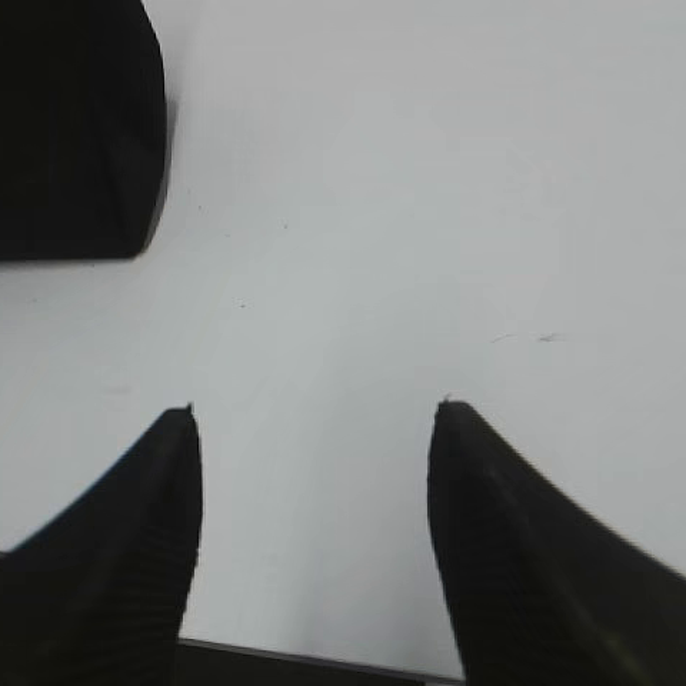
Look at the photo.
1. Camera frame question: should the TCP go up or down to point at the black bag located at (47,86)?
up
2. How far ahead of your fingertips is the black bag located at (47,86), counting only the way the gripper faces?
roughly 10.2 inches
3. How far sideways must you move the gripper to be aligned with the black bag located at (47,86)?
left: 4.9 inches
